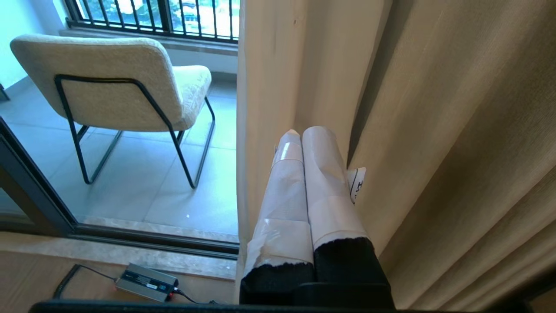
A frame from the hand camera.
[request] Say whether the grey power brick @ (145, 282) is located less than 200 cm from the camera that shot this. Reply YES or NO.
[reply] YES.
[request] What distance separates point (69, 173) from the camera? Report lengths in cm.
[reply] 165.1
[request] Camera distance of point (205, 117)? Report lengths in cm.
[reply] 210.0
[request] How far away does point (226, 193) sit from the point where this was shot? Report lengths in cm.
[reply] 165.5
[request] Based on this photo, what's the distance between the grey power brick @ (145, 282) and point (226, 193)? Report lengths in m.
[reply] 0.641
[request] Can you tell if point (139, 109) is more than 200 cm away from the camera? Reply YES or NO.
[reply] NO.
